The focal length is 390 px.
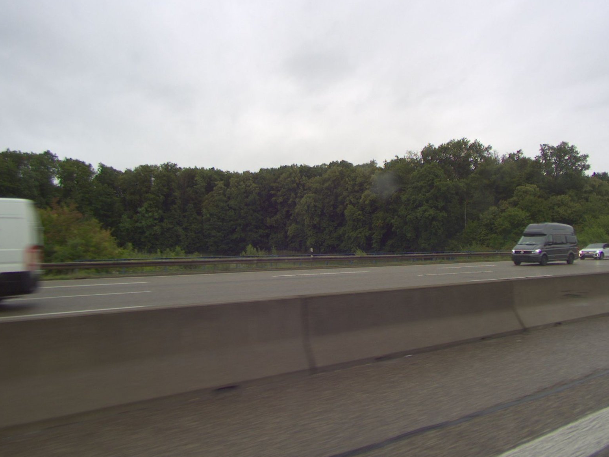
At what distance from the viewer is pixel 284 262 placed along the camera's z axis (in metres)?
24.5

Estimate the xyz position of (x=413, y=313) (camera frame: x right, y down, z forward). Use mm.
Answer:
(1488, 1104, 5290)

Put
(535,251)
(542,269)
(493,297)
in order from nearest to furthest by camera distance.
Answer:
(493,297), (542,269), (535,251)

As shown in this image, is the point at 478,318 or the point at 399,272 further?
the point at 399,272

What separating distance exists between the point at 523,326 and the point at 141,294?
29.2 feet

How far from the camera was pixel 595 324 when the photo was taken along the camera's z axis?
6.62m

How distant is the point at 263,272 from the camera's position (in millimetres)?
18607

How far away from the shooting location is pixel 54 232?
29.3ft

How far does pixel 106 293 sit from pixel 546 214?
284 feet

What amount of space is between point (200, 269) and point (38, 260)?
12.9 m

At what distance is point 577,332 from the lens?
605 cm

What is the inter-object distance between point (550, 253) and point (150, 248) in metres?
27.5

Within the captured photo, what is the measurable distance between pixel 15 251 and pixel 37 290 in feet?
3.15

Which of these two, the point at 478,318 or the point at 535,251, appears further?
the point at 535,251

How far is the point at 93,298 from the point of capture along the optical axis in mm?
9638

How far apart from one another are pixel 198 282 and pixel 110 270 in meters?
4.35

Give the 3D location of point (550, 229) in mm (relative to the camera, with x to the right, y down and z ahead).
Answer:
(17899, 81, 28321)

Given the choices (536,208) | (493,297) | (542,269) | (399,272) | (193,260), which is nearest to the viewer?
(493,297)

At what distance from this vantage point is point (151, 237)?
394 inches

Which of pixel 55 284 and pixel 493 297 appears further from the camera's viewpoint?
pixel 55 284

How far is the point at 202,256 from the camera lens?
22.0m

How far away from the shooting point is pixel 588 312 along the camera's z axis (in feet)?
24.5

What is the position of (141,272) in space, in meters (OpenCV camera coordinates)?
(-4.18, 1.08, 9.89)
